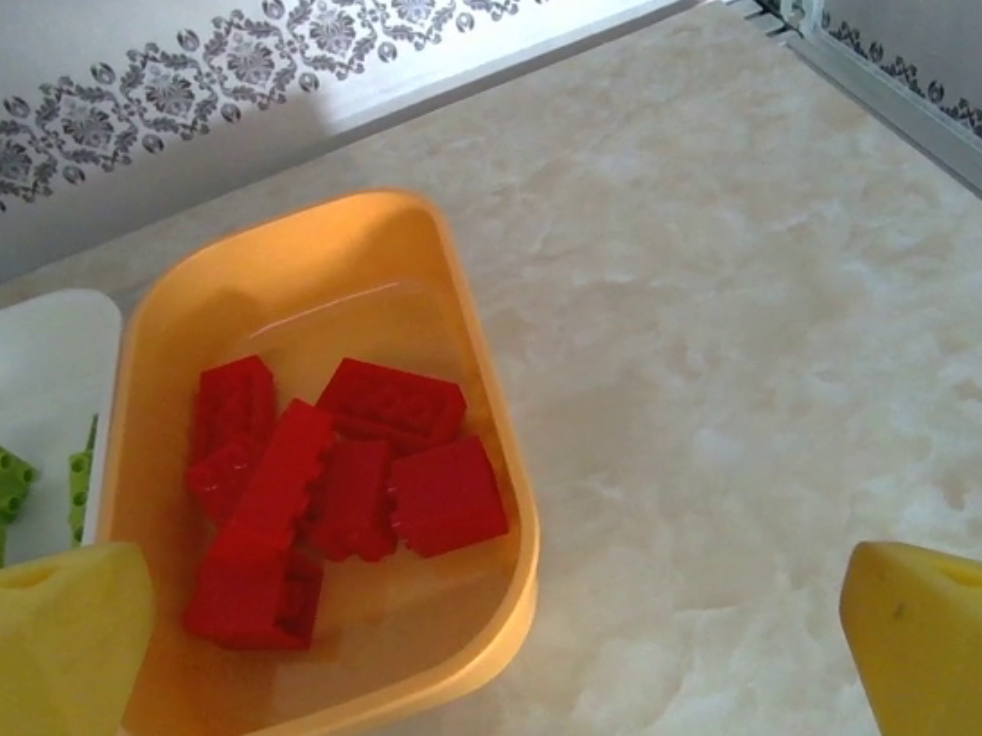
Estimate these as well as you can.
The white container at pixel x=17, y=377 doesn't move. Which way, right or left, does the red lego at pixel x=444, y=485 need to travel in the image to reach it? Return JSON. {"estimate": "left"}
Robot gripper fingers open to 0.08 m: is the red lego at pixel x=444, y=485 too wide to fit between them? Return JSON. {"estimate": false}
